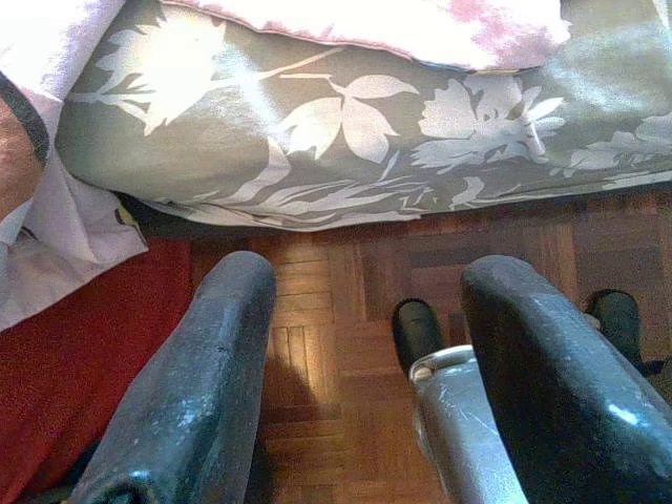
which one is more distant the spot at 173,28 or the spot at 412,281
Answer: The spot at 412,281
Along the viewing direction, how far away is the spot at 356,273?
Answer: 0.680 m
Order the spot at 558,488 and the spot at 71,155 by distance to the camera: which is closest?
Answer: The spot at 558,488
Please report the distance between the lens and the spot at 401,87.
Answer: 0.255 m
What is the distance between the camera and the spot at 476,90?
Answer: 0.257 m
distance the spot at 356,273 and the spot at 173,28
Answer: 0.482 m
